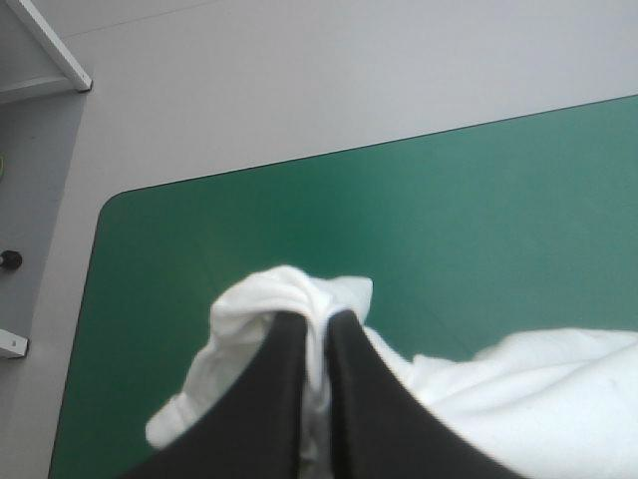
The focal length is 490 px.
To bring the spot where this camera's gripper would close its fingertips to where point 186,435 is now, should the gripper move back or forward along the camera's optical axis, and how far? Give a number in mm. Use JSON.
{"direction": "back", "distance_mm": 51}

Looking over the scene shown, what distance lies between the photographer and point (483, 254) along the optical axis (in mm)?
512

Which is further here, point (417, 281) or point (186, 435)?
point (417, 281)

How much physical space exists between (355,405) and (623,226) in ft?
1.698

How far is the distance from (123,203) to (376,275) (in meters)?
0.359

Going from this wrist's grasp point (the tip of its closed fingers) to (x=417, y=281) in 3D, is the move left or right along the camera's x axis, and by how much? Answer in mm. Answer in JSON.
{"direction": "right", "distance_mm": 104}

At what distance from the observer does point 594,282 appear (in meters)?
0.472

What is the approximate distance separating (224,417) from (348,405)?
0.062ft

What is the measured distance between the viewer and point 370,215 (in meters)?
0.568

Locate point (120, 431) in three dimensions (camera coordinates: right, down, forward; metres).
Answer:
(-0.193, 0.215, 0.494)

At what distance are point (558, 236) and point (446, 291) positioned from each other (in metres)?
0.129

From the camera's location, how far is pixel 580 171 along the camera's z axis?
541 mm

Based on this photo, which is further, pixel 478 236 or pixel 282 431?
pixel 478 236

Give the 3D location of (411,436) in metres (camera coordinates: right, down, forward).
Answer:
(0.013, 0.030, 0.068)

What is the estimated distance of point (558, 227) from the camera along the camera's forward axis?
511mm

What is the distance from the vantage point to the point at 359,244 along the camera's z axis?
0.550 metres

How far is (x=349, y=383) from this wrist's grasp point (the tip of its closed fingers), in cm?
3.7

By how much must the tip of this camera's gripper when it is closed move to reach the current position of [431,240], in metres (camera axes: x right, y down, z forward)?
(0.124, -0.003, 0.414)

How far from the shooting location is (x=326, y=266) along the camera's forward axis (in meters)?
0.544

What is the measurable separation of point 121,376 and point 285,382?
1.662ft

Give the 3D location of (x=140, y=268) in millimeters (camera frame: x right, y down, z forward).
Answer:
(-211, 65, 597)

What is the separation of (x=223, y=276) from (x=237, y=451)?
0.513 metres

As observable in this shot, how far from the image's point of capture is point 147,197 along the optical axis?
25.95 inches

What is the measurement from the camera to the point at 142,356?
0.534m

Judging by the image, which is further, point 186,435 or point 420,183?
point 420,183
